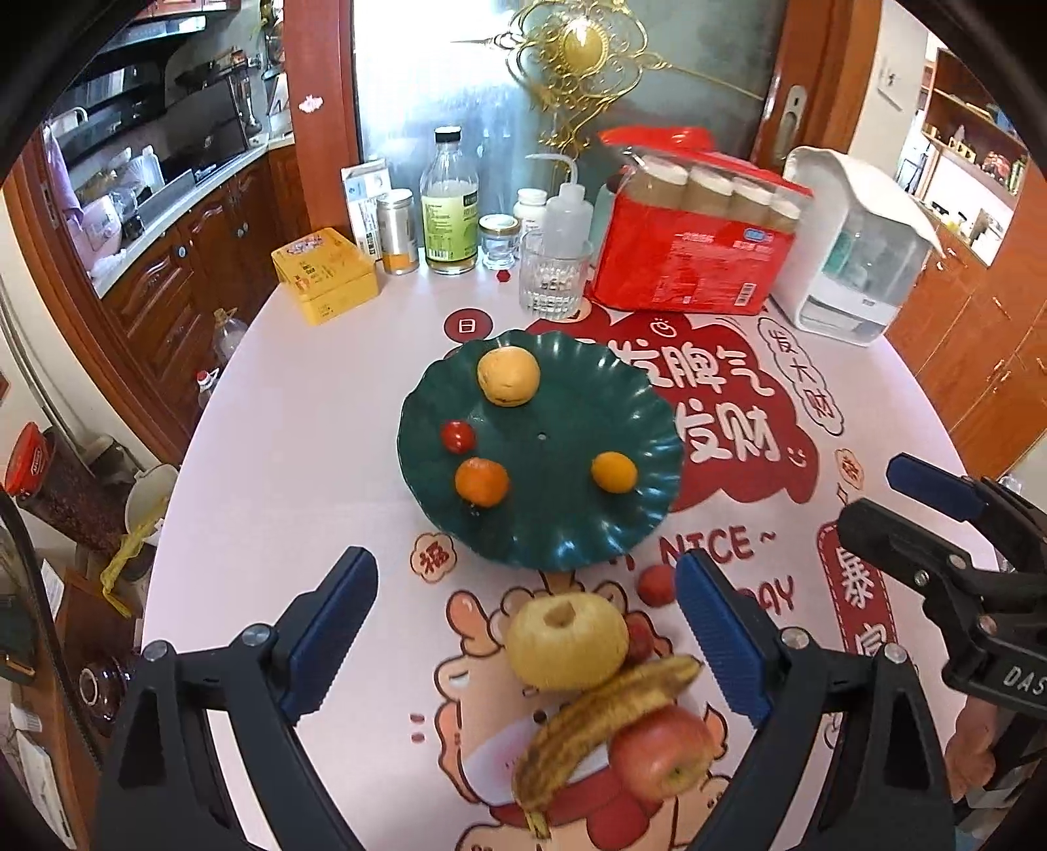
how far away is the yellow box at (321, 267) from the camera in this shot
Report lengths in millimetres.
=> ~431 mm.
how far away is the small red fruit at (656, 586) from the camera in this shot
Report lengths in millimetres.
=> ~258 mm.
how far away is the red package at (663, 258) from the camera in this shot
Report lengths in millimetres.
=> ~410 mm.
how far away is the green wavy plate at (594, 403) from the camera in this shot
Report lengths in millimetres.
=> ~377 mm.
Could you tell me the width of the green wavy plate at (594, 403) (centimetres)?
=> ~23.8 cm.
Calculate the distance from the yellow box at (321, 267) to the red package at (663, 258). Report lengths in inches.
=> ~16.5 in.
